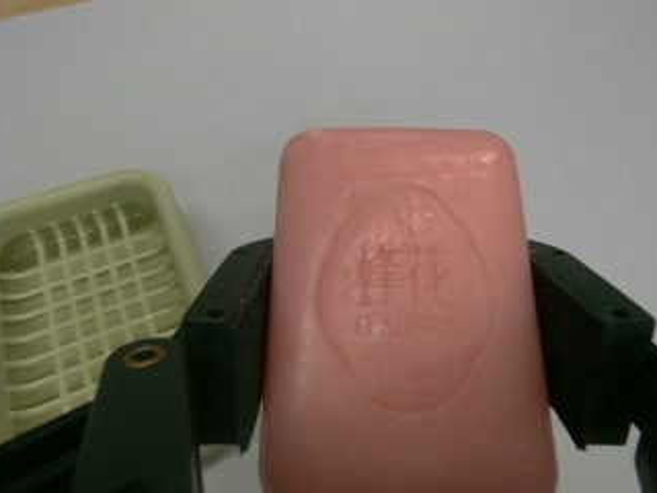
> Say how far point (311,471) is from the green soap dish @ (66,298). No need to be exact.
15 cm
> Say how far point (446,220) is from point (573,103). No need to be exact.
25 cm
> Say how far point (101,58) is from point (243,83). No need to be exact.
9 cm
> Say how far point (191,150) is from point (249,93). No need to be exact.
5 cm
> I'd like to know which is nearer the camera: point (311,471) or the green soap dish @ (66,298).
Point (311,471)
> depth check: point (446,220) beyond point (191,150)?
No
